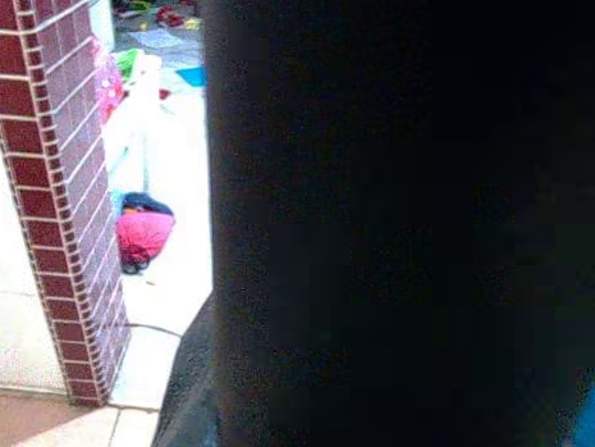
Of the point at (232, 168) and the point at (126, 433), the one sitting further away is the point at (126, 433).
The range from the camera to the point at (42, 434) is 861 mm.
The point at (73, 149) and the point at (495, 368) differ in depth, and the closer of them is the point at (495, 368).
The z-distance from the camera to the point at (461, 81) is 65 mm.
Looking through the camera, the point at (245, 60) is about 67 mm away.
